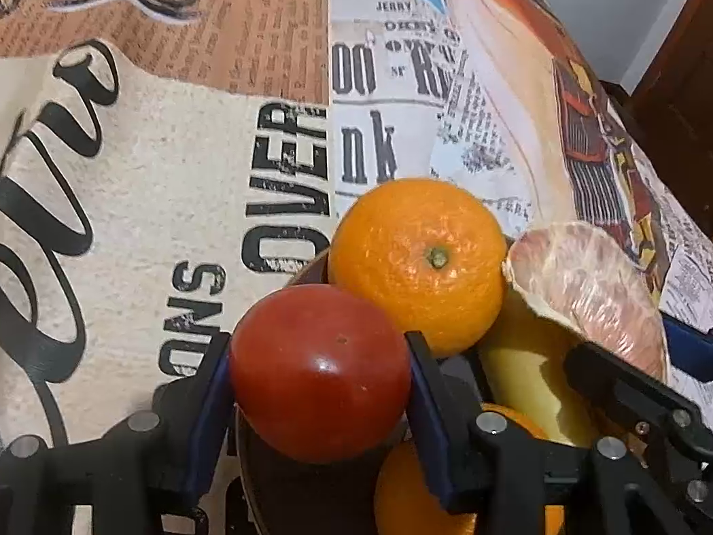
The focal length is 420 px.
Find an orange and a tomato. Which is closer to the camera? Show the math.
Orange: pixel (416, 247), depth ~ 12.9 cm
Tomato: pixel (318, 360), depth ~ 8.8 cm
Compare the depths: 8.8 < 12.9
Answer: tomato
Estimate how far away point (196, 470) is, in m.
0.067
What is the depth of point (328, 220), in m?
0.204
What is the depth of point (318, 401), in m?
0.086
